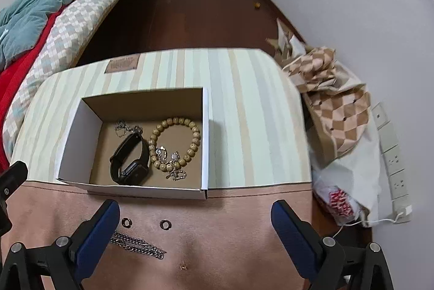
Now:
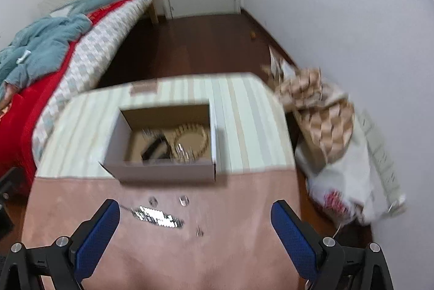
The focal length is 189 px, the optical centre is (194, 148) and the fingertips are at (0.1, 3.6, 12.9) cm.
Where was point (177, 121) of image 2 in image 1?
[160, 111]
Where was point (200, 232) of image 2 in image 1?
[186, 266]
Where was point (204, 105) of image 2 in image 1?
[196, 90]
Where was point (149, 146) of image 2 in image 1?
[121, 147]
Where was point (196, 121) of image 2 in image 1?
[185, 113]
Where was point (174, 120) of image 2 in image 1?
[156, 110]
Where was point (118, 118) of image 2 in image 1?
[78, 112]
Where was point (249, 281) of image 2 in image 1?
out of view
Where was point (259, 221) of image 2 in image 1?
[260, 254]
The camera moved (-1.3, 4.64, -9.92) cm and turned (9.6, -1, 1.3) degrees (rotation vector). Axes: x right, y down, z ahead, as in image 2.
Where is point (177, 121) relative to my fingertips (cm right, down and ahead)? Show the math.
In image 1: (160, 111)
Lens distortion: small
With the camera's turn undone = (160, 111) rotated by (-9.6, 1, -1.3) degrees = (164, 144)
Disparity in y = 144 − 121 = 23 px
Pixels from centre = 144 − 148 = -4 px
Depth = (focal length × move down − pixels from centre × move ahead) / disparity = (189 × 4.64 − (-4) × (-9.92)) / 23 = (876.96 − 39.68) / 23 = 837.28 / 23 = 36.4 cm
Right of the camera ≈ -3.5 cm
Down from the camera ≈ -5.3 cm
From the fingertips = (right, down, depth) − fingertips = (-3.5, -5.3, 36.4) − (0.1, 3.6, 12.9) = (-3.6, -8.9, 23.5) cm
Would closing now pinch that exact spot? no
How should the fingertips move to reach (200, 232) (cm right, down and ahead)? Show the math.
In image 1: (186, 266)
Lens distortion: too large to triangulate
Depth ≈ 27.3 cm
Right of the camera ≈ 0.9 cm
Down from the camera ≈ 13.1 cm
From the fingertips = (right, down, depth) − fingertips = (0.9, 13.1, 27.3) − (0.1, 3.6, 12.9) = (0.8, 9.5, 14.4) cm
Would closing now pinch that exact spot? no
